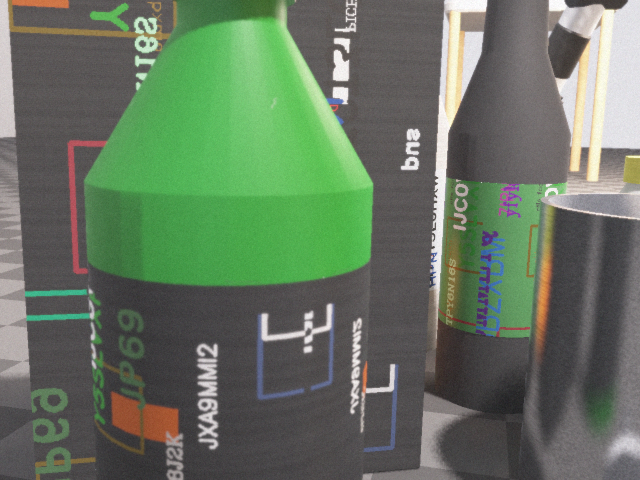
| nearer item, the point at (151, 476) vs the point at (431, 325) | the point at (151, 476) |
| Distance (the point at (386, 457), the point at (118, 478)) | 15 cm |
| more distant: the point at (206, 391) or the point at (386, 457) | the point at (386, 457) |
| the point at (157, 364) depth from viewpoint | 14 cm |
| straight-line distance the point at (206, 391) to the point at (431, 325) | 30 cm |
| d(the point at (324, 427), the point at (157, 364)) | 4 cm |
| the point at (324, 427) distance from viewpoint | 15 cm |
